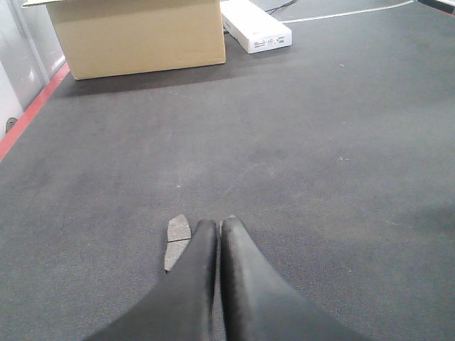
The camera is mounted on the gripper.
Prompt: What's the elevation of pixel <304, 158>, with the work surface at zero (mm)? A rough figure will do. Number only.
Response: 0

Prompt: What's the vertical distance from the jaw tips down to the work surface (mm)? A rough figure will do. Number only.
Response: 274

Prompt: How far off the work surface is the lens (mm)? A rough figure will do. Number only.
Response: 366

